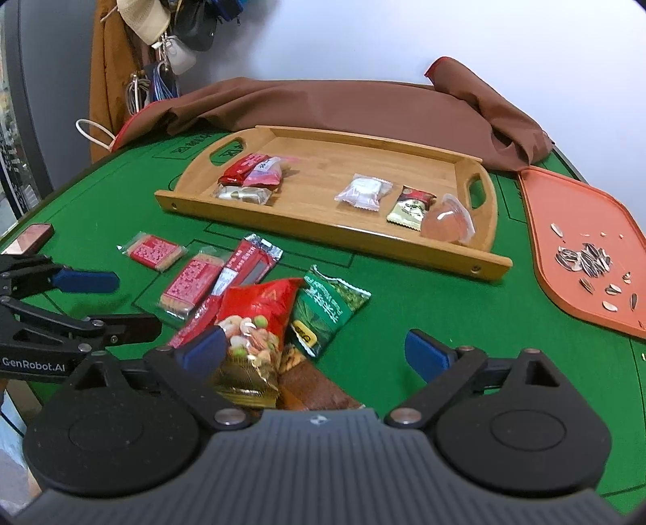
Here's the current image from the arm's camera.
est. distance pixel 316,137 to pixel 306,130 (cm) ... 2
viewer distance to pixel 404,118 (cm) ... 47
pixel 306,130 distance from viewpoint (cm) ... 46
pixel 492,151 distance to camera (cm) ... 41
